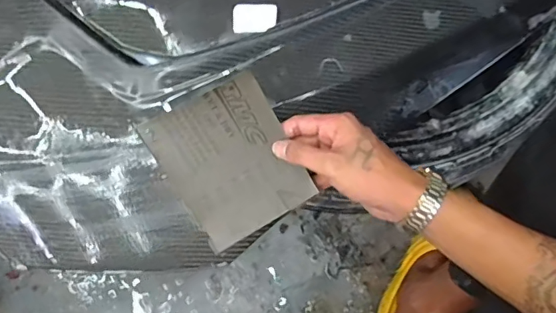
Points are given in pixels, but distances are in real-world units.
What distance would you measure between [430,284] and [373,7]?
13.90 inches

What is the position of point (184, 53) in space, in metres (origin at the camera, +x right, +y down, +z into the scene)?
(-0.103, -0.112, 0.541)

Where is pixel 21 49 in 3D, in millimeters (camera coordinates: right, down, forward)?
(-274, -115, 529)

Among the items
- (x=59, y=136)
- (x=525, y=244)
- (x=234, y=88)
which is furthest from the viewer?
(x=59, y=136)

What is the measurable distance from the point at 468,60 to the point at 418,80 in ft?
0.205

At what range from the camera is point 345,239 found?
787 mm

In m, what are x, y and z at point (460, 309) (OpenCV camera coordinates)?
(0.227, 0.190, 0.616)

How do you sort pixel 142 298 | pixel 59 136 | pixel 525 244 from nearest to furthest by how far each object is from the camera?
pixel 525 244, pixel 59 136, pixel 142 298

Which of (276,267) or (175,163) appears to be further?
(276,267)

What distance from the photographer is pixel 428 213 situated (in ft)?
1.323

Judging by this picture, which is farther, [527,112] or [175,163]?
[527,112]

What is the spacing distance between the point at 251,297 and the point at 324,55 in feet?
1.349

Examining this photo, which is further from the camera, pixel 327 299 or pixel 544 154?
pixel 327 299

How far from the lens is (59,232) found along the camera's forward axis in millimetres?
543

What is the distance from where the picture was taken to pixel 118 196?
0.533 metres

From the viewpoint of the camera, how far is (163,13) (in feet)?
1.811

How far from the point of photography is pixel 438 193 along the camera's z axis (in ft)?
1.337

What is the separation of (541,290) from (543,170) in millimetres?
139

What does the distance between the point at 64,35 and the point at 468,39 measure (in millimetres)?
439

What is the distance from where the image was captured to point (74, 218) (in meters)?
0.541

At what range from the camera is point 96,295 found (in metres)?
0.751

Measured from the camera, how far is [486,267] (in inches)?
15.67

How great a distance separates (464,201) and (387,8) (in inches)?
9.78
